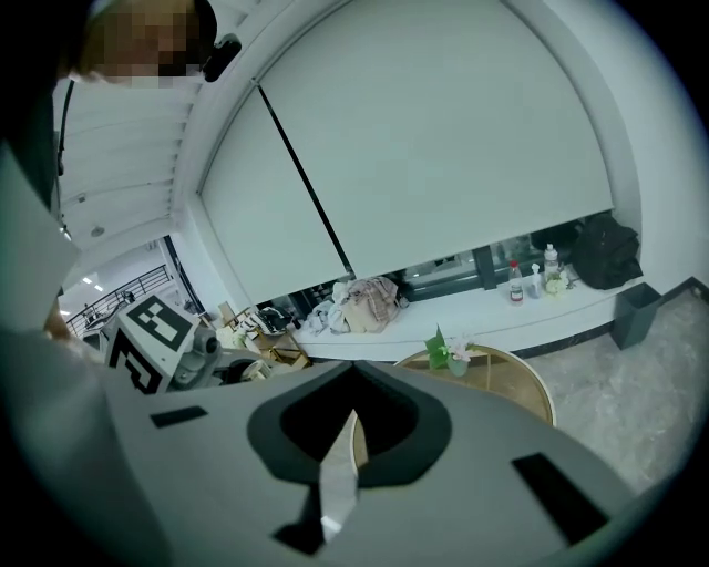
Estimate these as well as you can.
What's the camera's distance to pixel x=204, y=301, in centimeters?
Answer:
302.7 cm
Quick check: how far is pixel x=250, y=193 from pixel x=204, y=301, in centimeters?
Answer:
323.9 cm
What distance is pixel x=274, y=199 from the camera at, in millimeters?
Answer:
1206 mm
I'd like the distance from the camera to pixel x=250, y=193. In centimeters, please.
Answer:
128.7 cm
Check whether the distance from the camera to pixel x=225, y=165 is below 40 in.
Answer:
No
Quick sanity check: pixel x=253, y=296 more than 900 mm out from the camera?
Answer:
Yes
